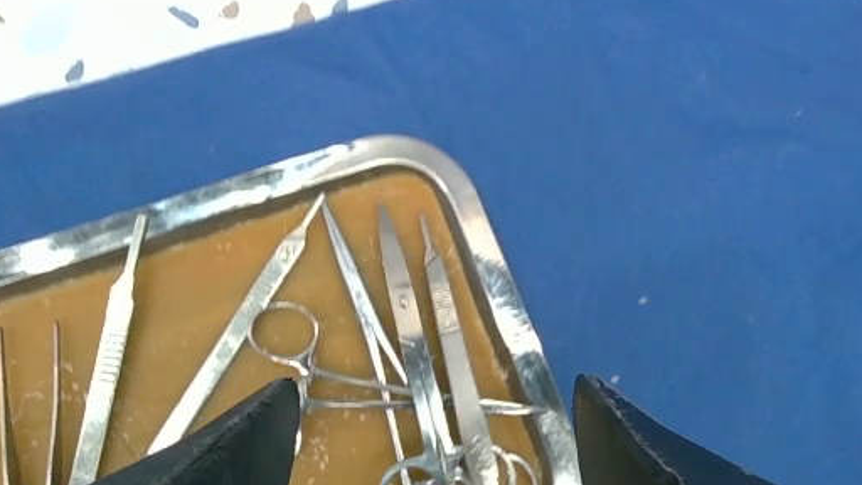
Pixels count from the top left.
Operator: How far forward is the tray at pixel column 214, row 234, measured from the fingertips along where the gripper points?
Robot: 115 mm.
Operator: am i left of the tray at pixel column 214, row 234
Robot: Nope.
